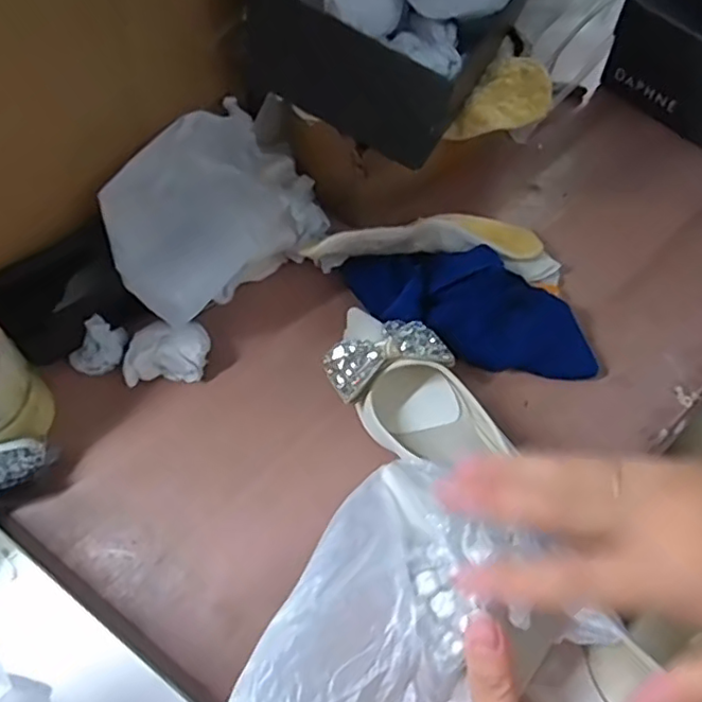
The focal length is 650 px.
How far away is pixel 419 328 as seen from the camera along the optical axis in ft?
1.60

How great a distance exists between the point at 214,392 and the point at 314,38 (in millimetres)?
269

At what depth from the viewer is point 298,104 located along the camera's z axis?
1.656 ft

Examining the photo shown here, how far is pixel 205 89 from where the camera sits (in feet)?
1.68

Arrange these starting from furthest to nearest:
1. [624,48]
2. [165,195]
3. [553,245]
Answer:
1. [624,48]
2. [553,245]
3. [165,195]

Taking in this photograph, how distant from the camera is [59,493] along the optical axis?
1.552 feet

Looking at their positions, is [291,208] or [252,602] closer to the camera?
[252,602]

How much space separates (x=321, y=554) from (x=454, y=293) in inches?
11.08

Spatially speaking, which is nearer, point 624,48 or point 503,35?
point 503,35

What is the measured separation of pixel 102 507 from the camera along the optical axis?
1.543 ft

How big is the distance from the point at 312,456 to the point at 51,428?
0.655 feet

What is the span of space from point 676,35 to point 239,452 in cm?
53.4

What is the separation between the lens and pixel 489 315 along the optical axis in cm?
52.3

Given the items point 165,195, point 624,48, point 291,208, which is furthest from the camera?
point 624,48

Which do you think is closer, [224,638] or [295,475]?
[224,638]

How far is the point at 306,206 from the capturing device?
1.821ft

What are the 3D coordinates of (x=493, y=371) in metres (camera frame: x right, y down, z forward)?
(0.114, 0.017, 0.522)

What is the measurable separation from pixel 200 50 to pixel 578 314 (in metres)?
0.36

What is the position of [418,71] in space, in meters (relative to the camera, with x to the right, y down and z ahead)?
(0.044, -0.181, 0.423)

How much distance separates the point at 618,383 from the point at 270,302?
28.8 cm

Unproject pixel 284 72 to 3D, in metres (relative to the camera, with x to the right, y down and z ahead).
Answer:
(-0.050, -0.208, 0.488)

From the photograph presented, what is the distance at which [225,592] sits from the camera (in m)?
0.44

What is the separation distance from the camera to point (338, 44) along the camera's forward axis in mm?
432
